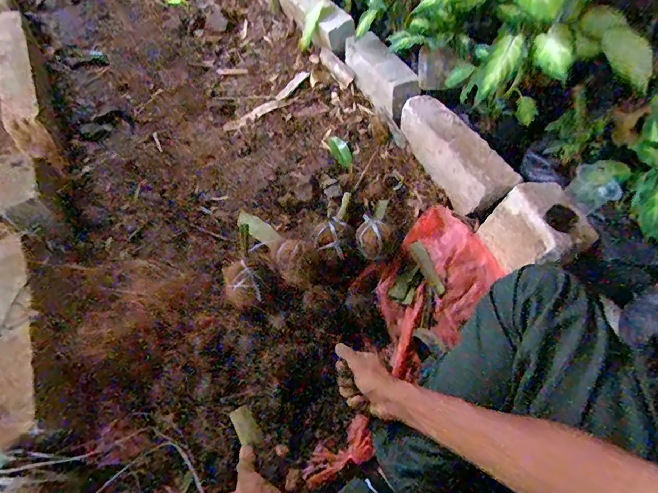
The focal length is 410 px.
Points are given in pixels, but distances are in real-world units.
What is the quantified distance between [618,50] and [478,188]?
0.957ft

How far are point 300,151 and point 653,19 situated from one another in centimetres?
71.4

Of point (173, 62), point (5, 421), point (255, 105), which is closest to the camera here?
point (5, 421)

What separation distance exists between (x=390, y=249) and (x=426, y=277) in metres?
0.090

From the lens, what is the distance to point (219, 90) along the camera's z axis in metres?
1.234

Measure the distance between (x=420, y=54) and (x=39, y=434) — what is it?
97.5 cm

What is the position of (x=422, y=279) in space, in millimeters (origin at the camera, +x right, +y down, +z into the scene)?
(180, 64, 792)

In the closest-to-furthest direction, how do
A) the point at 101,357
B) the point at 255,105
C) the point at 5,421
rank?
1. the point at 5,421
2. the point at 101,357
3. the point at 255,105

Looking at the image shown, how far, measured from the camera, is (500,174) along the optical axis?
2.509ft

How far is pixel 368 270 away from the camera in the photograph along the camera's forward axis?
2.576ft

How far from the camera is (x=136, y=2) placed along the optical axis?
58.92 inches

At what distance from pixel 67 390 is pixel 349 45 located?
0.959m

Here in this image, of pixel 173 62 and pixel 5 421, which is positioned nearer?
pixel 5 421

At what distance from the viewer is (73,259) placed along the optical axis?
2.516 ft

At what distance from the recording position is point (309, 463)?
609 mm

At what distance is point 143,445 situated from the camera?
616mm

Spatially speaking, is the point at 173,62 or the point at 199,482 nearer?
the point at 199,482

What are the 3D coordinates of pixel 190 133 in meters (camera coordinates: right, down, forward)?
(-0.374, -0.306, 1.108)

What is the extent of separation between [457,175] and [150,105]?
0.892m

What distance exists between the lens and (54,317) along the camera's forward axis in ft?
2.197

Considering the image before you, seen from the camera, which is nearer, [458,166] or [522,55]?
[522,55]

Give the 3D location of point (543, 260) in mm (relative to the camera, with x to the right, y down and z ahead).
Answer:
(364, 24, 694)

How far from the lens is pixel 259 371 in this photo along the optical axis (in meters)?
0.682
